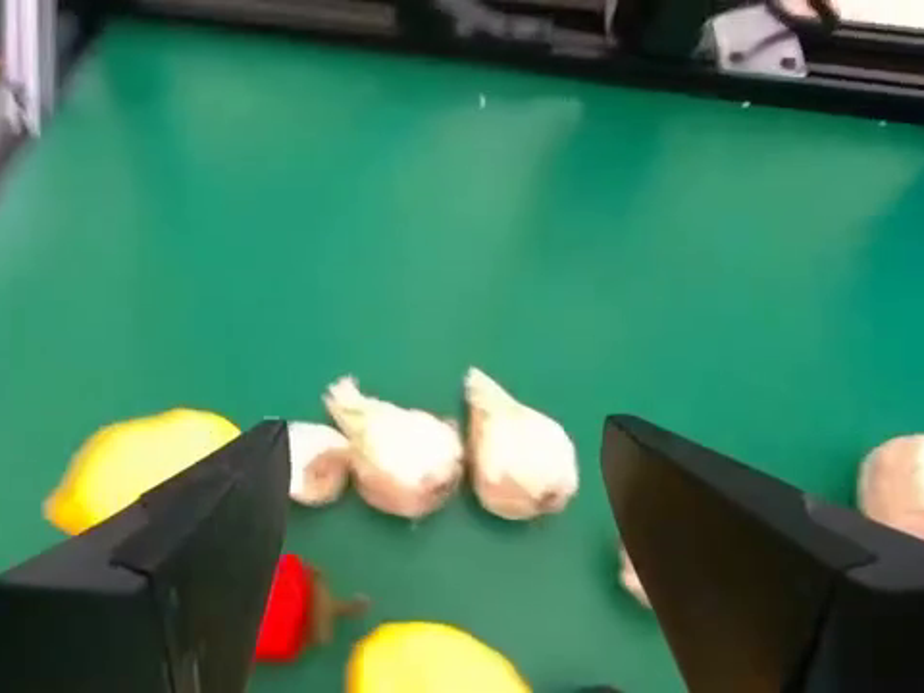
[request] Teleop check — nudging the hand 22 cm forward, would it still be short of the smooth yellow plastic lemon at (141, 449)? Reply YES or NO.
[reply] NO
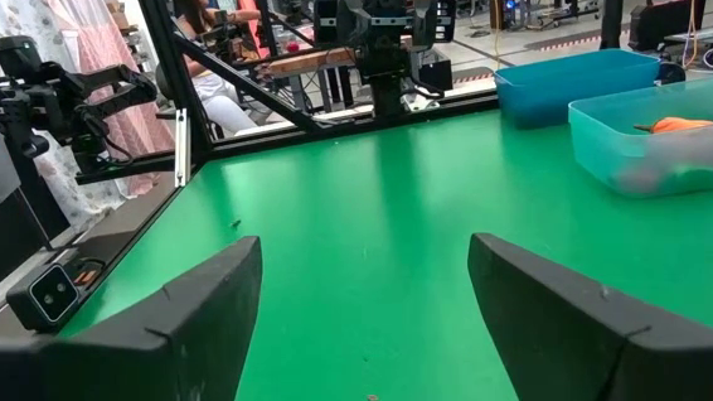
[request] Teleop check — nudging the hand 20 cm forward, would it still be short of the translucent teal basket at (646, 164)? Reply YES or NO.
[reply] YES
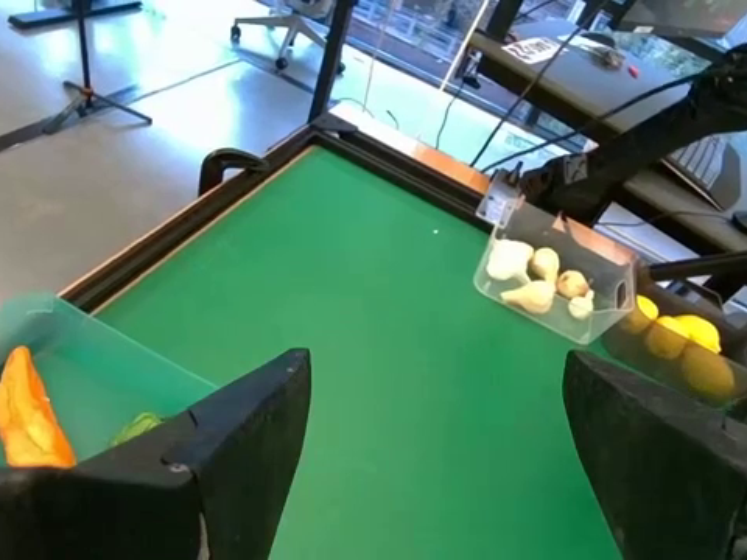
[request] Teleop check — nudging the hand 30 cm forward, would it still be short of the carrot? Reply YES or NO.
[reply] NO
